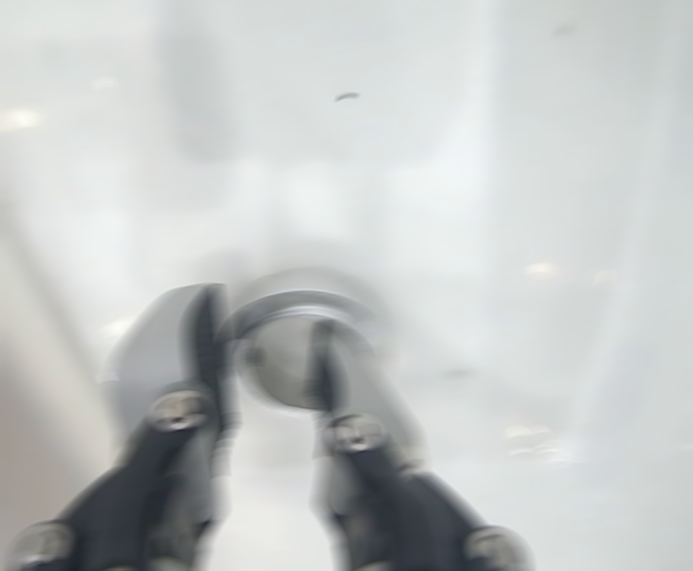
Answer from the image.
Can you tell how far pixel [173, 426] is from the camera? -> Pixel [173, 426] is at a depth of 7.7 cm.
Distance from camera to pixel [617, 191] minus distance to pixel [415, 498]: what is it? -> The additional distance from the camera to pixel [617, 191], beyond pixel [415, 498], is 8.0 cm.
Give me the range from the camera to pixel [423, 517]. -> In camera coordinates, pixel [423, 517] has a depth of 7.1 cm.
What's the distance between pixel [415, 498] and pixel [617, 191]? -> distance from pixel [415, 498] to pixel [617, 191] is roughly 13.0 cm
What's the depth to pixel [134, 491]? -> In this image, the depth of pixel [134, 491] is roughly 6.5 cm.
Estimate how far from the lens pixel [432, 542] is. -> From the lens, pixel [432, 542] is about 6.8 cm away.
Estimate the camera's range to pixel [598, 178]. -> Pixel [598, 178] lies at roughly 15.0 cm from the camera.
